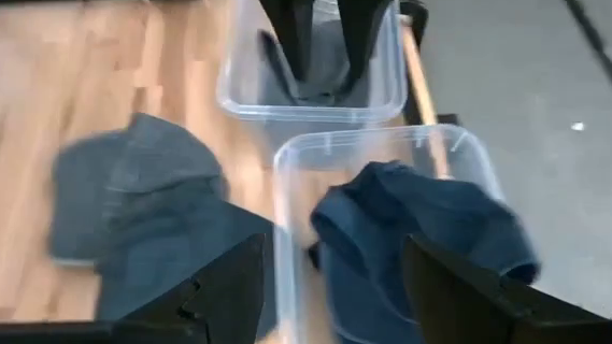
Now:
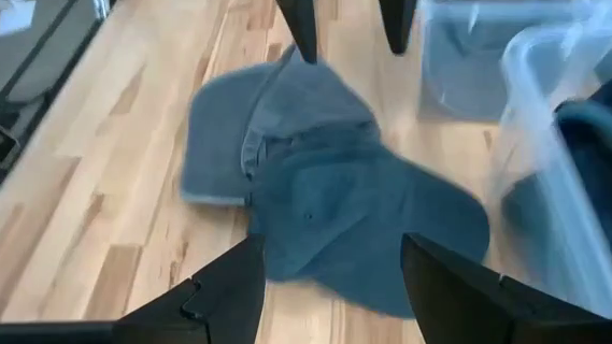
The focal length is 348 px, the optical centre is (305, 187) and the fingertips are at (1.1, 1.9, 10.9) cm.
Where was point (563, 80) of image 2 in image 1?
[333, 166]
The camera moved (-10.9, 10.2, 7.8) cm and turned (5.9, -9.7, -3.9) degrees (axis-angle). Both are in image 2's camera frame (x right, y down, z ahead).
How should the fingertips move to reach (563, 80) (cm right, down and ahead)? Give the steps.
Same point in image 1: (333, 166)
Lens distortion: small
Without the rotation = (333, 166) rotated by (-5.9, 9.7, 3.9) degrees = (394, 206)
Parallax in x = 394 - 563 = -169 px
Pixels from centre = 394 - 305 = 89 px
Depth = (focal length * move right - pixels from centre * move ahead) / parallax = (348 * (-10.9) - 89 * 7.8) / (-169) = (-3793.2 - 694.2) / (-169) = -4487.4 / (-169) = 26.6 cm
Right of the camera: about 19.9 cm
Down from the camera: about -8.3 cm
Offset = (right, down, depth) - fingertips = (19.9, -8.3, 26.6) - (1.1, 1.9, 10.9) = (18.8, -10.2, 15.7) cm
If I closed now, would that point be between the fingertips? no
